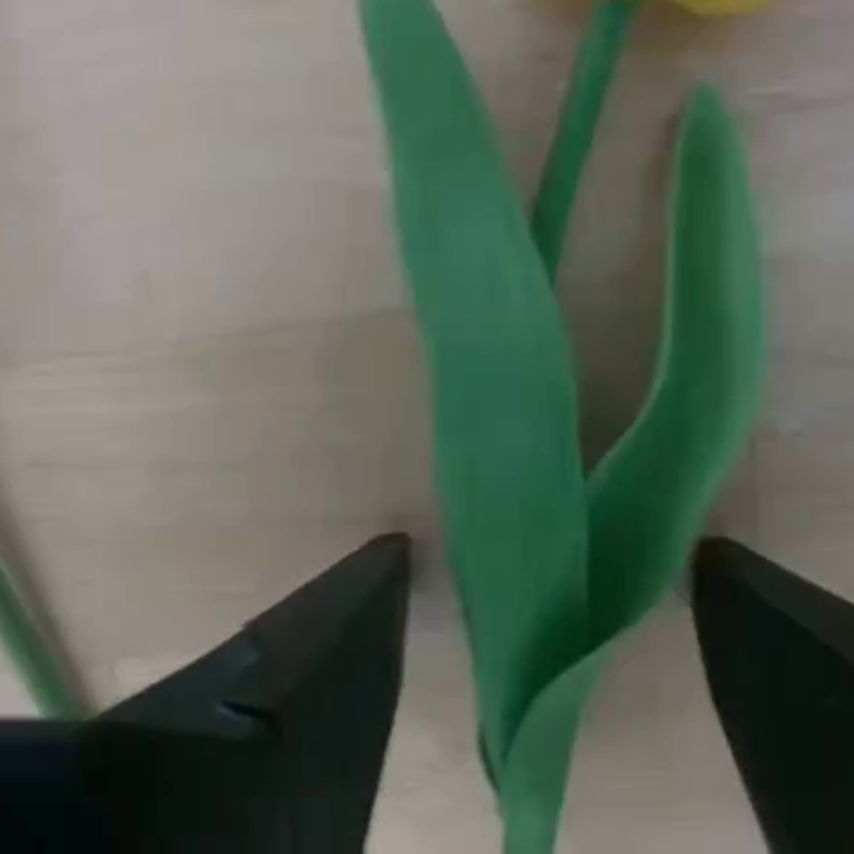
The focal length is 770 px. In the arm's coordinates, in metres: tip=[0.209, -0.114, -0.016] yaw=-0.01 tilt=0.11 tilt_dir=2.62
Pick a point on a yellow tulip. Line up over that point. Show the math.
Yellow tulip: at (542, 451)
Spot straight below the gripper: (559, 562)
Gap right in the image ≈ -0.002 m
Gap up in the image ≈ 0.022 m
Image right, in the arm's axes = (cos(yaw), sin(yaw)) = (cos(-0.01), sin(-0.01)) = (1.000, -0.010)
Image up, in the arm's axes = (-sin(yaw), cos(yaw)) = (0.010, 1.000)
Move = gap right × image right + gap up × image up = -0.002 × (1.000, -0.010) + 0.022 × (0.010, 1.000) = (-0.002, 0.022) m
New position = tip + move = (0.209, -0.114) + (-0.002, 0.022) = (0.207, -0.092) m
Distance to move = √((-0.002)² + 0.022²) = 0.022 m
Lined up before the move (within 0.02 m)? 0.022 ≥ 0.02, so no
